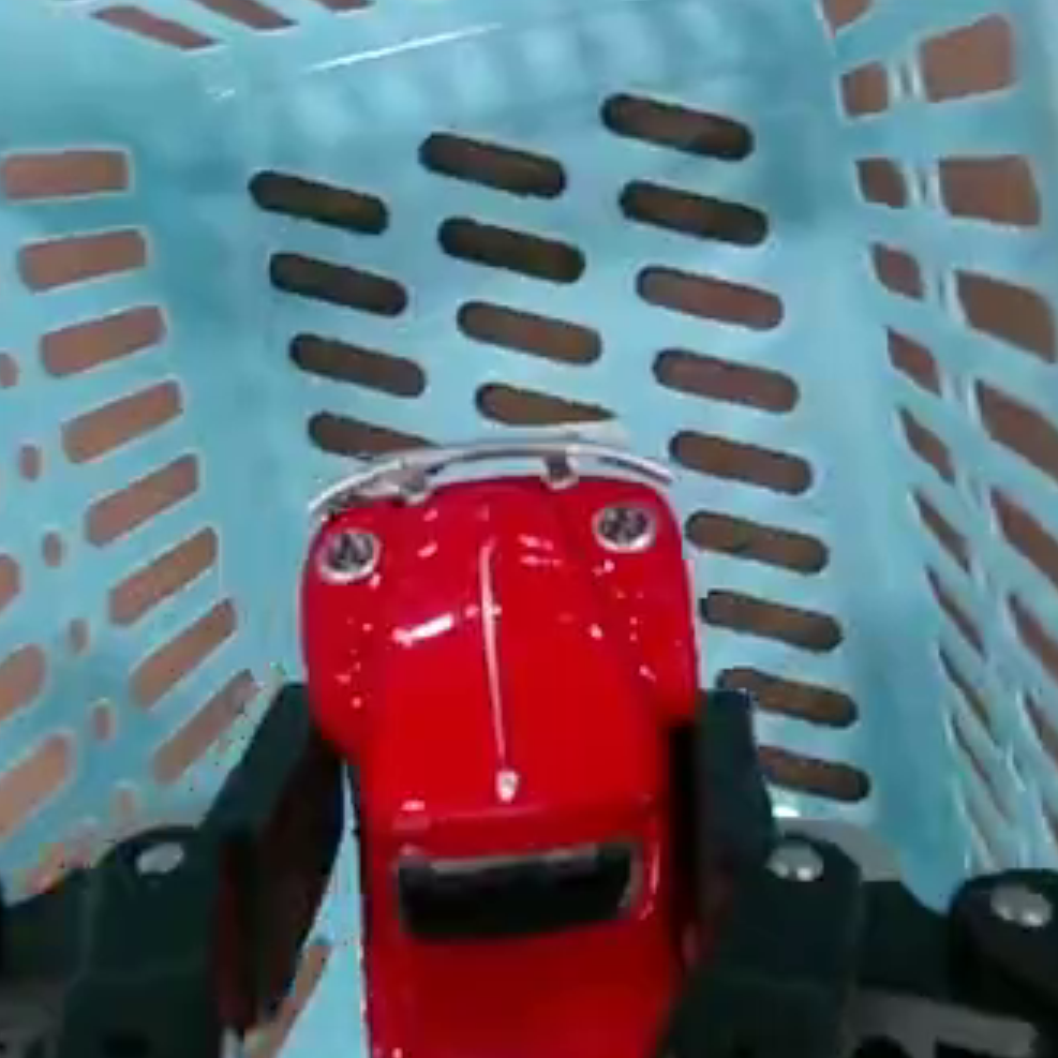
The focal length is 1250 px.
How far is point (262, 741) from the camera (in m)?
0.13
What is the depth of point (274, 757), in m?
0.13
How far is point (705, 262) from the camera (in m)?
0.32
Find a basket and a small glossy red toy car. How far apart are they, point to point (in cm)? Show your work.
Basket: pixel (204, 30), depth ≈ 28.2 cm
Small glossy red toy car: pixel (496, 625), depth ≈ 13.1 cm
Difference in the image plane ≈ 12.7 cm
Depth difference = 28.2 − 13.1 = 15.1 cm
Distance = √(difference in the image plane² + depth difference²) = √(12.7² + 15.1²) = 19.7 cm
